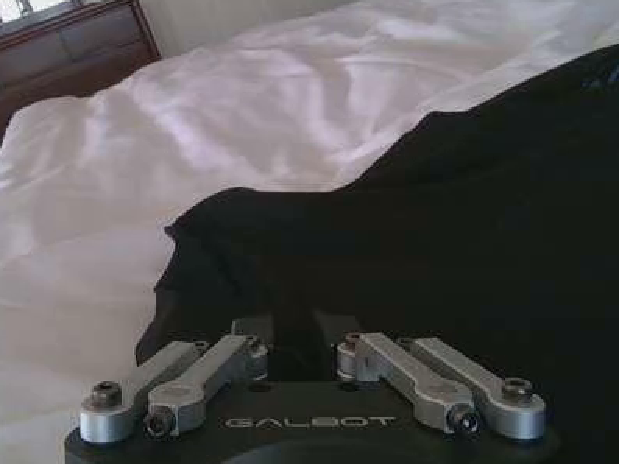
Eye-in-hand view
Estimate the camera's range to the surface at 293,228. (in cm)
Approximately 30.3 centimetres
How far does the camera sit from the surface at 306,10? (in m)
Approximately 3.538 metres
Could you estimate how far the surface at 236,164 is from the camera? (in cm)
Approximately 49.6 centimetres
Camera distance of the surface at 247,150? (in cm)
Approximately 52.0 centimetres
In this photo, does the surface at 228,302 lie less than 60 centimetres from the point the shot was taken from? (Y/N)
Y
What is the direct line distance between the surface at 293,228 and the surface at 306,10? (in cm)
Approximately 348.7 centimetres
